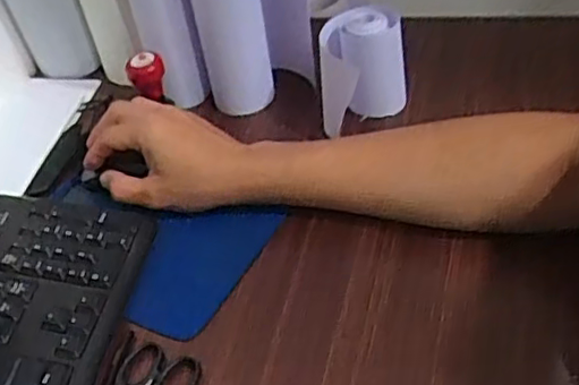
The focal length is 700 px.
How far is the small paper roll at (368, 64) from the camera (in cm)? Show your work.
Edges: (360, 6), (367, 118)
True span ~ 9.8 cm
Span in the image = sqrt((367 - 360)**2 + (118 - 6)**2) = 112 px
Distance from the camera = focal length * true span / span in the image = 700 * 9.8 / 112 = 61.3 cm
